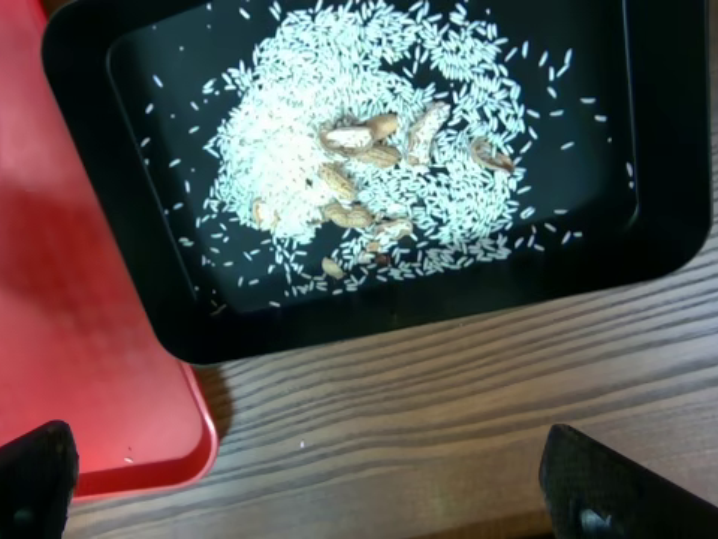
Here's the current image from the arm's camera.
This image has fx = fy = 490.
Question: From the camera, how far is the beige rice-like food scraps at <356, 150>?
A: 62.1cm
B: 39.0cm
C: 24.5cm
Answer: C

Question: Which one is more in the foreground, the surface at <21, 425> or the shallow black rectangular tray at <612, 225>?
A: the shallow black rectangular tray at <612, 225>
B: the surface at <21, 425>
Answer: A

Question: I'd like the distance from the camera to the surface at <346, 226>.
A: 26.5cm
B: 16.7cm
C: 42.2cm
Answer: A

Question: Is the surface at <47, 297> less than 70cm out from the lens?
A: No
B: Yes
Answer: B

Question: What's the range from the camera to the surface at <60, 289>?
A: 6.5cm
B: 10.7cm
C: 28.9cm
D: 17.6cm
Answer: C

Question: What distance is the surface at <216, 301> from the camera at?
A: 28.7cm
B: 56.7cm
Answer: A

